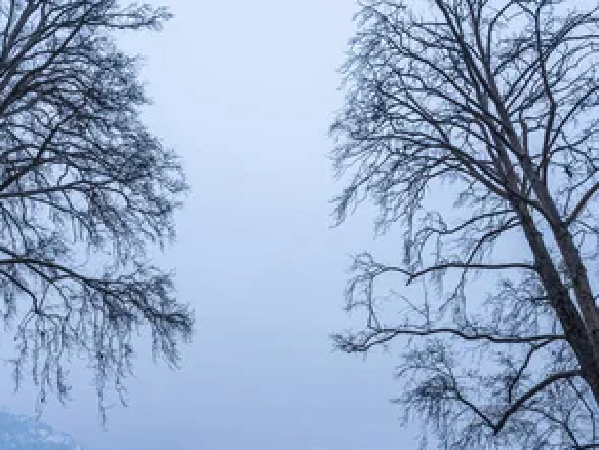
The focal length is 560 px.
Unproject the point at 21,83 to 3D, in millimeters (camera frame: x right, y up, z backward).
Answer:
(-6030, 3008, -12029)

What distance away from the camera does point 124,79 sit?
12768 mm

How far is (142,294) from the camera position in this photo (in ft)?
35.4

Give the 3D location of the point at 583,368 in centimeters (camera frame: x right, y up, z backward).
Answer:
(546, -285, -1120)

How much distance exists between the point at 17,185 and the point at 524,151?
37.7ft

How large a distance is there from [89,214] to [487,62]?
33.1 feet

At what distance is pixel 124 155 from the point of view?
11473mm

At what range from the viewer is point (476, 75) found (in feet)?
47.3

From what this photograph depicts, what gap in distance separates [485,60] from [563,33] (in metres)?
1.72

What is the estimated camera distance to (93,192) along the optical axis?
37.5 ft

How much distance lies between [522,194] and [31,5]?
39.1 feet

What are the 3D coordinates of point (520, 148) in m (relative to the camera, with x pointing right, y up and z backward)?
(4.96, 1.65, -13.60)

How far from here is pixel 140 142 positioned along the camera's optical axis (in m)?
12.2

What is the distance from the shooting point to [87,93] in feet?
37.6

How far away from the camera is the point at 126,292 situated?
35.4 feet

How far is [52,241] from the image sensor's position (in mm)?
11352
